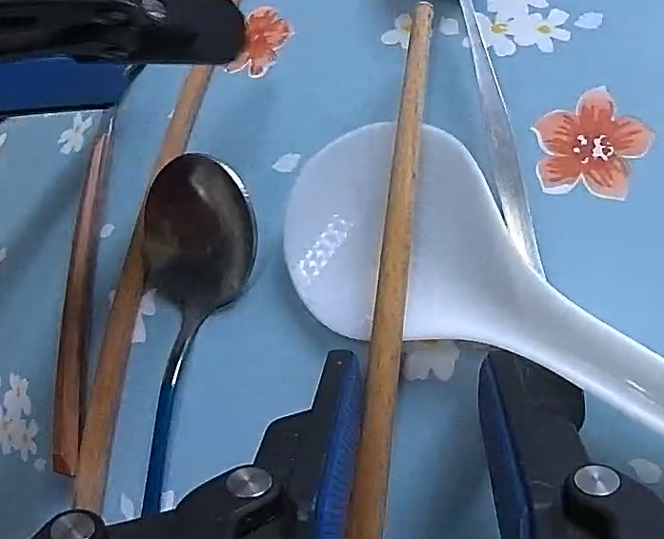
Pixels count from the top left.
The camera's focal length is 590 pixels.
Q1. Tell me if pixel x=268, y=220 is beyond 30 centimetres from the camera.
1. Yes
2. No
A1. 2

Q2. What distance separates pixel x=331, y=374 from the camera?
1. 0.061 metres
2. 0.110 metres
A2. 2

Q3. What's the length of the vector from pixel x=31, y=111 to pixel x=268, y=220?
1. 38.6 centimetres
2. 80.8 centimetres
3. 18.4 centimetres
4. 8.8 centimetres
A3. 4

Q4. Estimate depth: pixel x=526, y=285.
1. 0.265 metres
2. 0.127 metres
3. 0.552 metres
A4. 2

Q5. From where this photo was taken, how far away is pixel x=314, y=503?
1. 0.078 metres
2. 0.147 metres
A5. 1

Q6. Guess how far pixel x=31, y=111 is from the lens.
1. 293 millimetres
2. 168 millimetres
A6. 2

